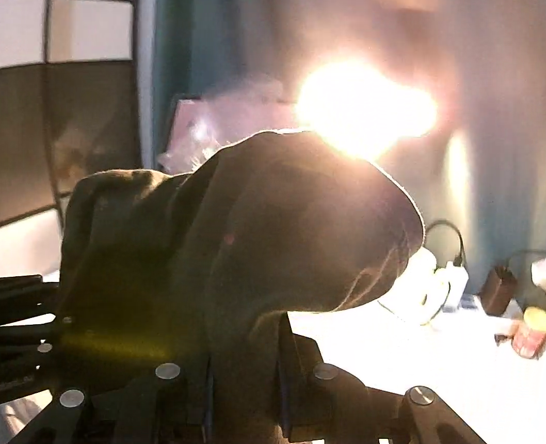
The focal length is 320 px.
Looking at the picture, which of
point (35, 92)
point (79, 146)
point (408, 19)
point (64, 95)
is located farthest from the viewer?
point (79, 146)

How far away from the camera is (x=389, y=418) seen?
0.064m

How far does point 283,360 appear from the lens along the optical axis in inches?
3.30

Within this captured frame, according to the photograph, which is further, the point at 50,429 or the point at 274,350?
the point at 274,350

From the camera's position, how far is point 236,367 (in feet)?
0.270

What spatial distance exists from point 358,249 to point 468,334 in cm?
45.2

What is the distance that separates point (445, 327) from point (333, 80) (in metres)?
0.386

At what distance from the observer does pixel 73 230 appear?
0.143 meters

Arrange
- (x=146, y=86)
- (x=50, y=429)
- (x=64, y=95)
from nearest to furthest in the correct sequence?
(x=50, y=429)
(x=64, y=95)
(x=146, y=86)

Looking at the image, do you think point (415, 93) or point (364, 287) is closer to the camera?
point (364, 287)

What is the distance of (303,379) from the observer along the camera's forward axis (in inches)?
3.03

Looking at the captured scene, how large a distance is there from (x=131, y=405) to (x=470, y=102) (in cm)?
44.6

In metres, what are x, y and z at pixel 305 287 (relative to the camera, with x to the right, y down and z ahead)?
(0.010, 0.019, 0.092)

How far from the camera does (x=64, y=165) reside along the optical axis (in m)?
0.464

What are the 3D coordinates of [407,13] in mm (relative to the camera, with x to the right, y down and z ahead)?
(186, -275, 330)

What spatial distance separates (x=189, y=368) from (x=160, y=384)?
0.012m

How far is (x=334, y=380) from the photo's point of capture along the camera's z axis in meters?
0.074

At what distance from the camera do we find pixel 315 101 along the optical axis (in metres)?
0.371

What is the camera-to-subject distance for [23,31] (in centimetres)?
32.3

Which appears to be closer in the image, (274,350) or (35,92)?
(274,350)

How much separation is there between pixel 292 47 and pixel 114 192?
43.2 centimetres

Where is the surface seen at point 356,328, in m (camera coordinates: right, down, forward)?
(0.121, 0.150, 0.425)

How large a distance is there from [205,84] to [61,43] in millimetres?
292
